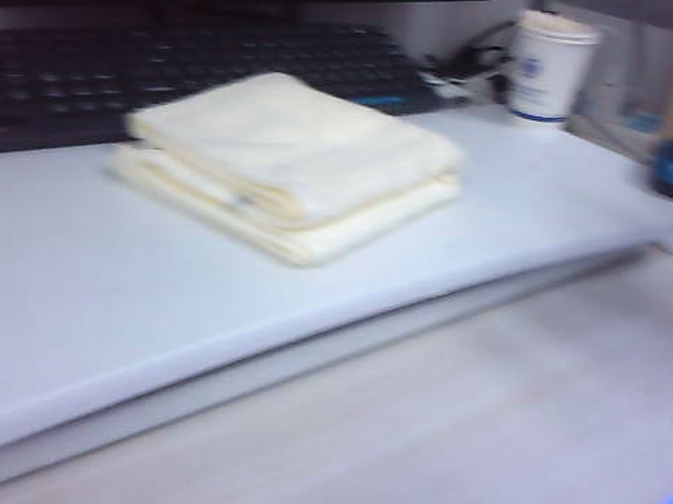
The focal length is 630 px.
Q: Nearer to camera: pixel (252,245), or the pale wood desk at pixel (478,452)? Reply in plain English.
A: Closer: the pale wood desk at pixel (478,452)
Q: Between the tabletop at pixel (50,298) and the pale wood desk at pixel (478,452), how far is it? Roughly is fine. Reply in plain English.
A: It comes to 22 centimetres.
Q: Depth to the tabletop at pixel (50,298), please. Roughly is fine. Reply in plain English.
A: Depth: 31 centimetres.
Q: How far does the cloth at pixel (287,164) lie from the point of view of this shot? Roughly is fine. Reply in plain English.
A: About 39 centimetres.
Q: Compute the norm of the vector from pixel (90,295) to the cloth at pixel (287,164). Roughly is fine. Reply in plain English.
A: Approximately 14 centimetres.
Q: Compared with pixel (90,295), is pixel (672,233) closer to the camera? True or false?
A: False
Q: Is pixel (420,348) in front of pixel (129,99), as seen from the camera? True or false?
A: True
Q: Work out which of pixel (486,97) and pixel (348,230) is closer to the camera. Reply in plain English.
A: Pixel (348,230), I think.
